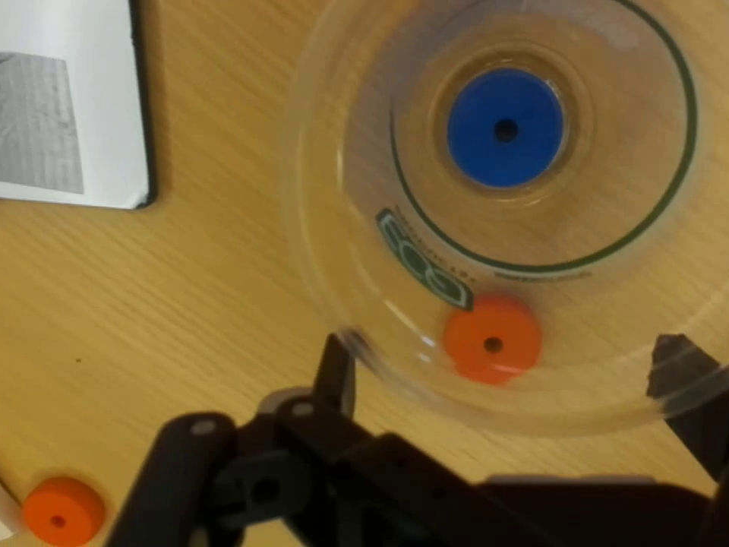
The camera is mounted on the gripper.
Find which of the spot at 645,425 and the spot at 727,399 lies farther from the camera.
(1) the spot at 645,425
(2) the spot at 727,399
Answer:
1
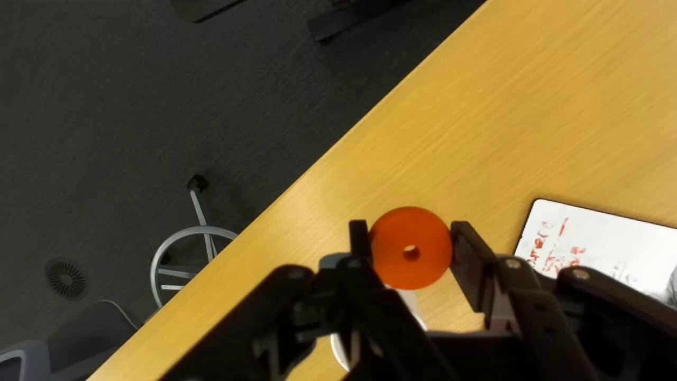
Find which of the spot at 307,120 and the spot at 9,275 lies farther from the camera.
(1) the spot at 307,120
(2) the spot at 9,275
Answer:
2
